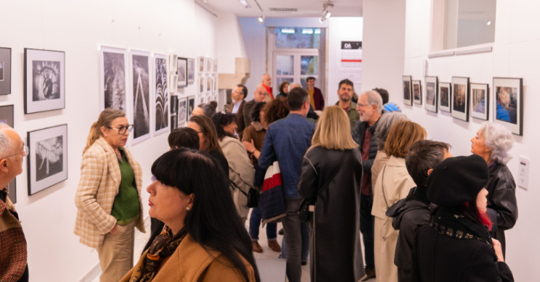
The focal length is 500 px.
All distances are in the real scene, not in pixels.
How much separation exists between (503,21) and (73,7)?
4.42 m

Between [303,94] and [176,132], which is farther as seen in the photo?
[303,94]

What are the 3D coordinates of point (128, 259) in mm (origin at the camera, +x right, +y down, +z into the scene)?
(-1162, 985, 4223)

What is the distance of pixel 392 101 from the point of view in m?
11.3

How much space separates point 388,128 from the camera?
480 cm

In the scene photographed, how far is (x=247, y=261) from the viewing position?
182cm

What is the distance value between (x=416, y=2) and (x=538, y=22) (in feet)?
15.6

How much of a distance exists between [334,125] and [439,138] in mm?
3693

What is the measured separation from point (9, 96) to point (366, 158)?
3553 mm

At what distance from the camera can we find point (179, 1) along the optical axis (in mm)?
10101

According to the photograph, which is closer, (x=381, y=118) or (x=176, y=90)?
(x=381, y=118)

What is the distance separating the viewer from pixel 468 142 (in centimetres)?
581

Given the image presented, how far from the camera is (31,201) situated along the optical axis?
14.8ft

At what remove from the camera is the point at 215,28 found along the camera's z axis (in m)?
15.0

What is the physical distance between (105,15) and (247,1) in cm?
679

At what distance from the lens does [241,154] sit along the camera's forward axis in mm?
5087

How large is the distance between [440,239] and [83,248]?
4478 millimetres

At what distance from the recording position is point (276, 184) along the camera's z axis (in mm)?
4784

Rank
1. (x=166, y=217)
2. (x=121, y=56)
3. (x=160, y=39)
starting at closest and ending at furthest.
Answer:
(x=166, y=217) → (x=121, y=56) → (x=160, y=39)

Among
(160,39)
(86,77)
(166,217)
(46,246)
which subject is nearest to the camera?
(166,217)

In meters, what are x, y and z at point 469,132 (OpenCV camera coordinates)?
(2.38, -0.10, 5.76)

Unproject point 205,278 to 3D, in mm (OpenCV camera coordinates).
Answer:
(-214, 463, 1697)

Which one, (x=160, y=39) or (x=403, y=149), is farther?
(x=160, y=39)
